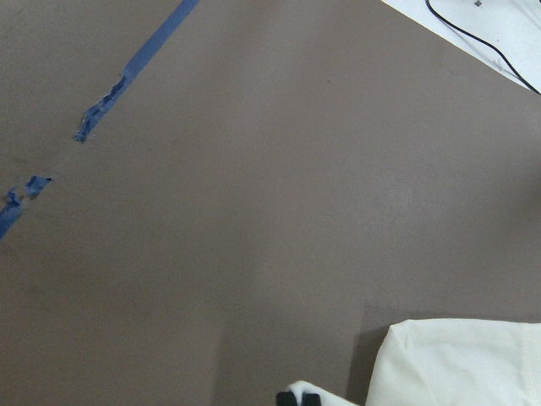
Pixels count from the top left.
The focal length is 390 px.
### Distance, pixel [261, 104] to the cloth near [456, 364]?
213mm

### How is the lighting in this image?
The lighting is rather dim, with soft shadows across the surface.

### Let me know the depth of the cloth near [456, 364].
247mm

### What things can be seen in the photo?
Brown surface, blue tape, white cloth, dark cable, dark gripper tips

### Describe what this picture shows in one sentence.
A plain brown surface with torn blue tape on the left, white fabric at the lower right, and a dark cable over a white area in the top right corner.

